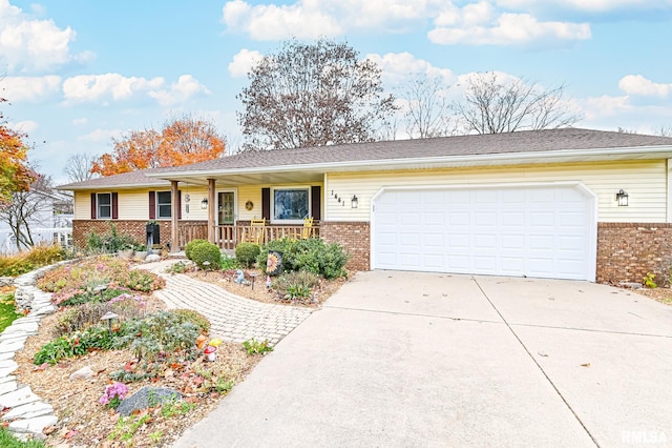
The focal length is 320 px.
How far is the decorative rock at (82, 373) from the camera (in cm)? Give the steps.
Edge pixels: (71, 379), (91, 369)
True size ≈ 21.5 cm
Apparent size = √((91 − 71)² + (379 − 369)²) = 22 px
Distance = focal length × true size / apparent size = 320 × 21.5 / 22 = 312.7 cm
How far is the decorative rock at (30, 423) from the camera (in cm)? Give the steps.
Edge pixels: (9, 429), (57, 421)
True size ≈ 35.2 cm
Apparent size = √((57 − 9)² + (429 − 421)²) = 49 px
Distance = focal length × true size / apparent size = 320 × 35.2 / 49 = 229.9 cm
